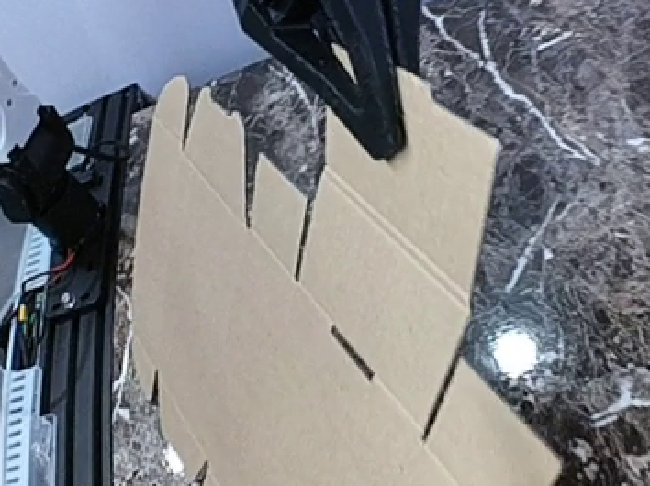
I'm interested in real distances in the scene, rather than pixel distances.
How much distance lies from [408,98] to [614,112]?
373 mm

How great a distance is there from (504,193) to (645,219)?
0.364ft

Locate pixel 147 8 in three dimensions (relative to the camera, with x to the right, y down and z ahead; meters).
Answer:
(-0.205, -0.263, 0.663)

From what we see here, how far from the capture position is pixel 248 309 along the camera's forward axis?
0.988 ft

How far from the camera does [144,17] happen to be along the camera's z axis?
0.67 metres

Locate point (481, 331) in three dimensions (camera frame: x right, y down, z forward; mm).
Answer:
(106, 60, 414)

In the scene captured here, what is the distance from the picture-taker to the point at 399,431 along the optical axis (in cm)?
20.6

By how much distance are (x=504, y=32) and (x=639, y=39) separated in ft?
0.44

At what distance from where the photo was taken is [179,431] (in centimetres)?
42.6

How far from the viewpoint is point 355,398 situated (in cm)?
22.7

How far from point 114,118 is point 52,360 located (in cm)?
31.1

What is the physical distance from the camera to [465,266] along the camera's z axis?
173 mm

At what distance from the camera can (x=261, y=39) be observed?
0.695 ft

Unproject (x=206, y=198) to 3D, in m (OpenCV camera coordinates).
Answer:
(-0.064, -0.023, 0.336)

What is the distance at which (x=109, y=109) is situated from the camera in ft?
2.39

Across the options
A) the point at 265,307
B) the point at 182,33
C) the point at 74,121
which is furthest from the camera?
the point at 74,121

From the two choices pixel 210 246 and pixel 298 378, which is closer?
pixel 298 378

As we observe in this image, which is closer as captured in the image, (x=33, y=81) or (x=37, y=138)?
(x=37, y=138)

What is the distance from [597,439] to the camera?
1.133 ft

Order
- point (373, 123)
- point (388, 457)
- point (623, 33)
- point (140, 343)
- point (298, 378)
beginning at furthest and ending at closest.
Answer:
1. point (623, 33)
2. point (140, 343)
3. point (298, 378)
4. point (388, 457)
5. point (373, 123)

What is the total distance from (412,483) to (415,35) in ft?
0.48

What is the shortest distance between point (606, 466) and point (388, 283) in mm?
229

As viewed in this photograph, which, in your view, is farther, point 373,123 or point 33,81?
point 33,81
